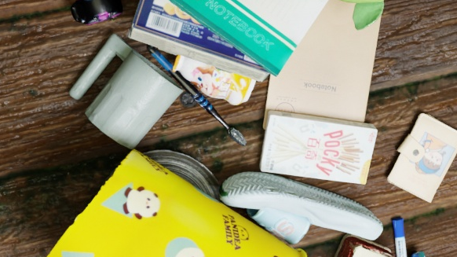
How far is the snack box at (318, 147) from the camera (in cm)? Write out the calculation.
Opposite edges: (263, 141), (372, 155)
Actual size ≈ 15.6 cm
Size in pixels = √((372 − 263)² + (155 − 141)²) = 110 px
Focal length ≈ 720 px
Distance from the camera = focal length × actual size ÷ size in pixels = 720 × 15.6 ÷ 110 = 102.1 cm
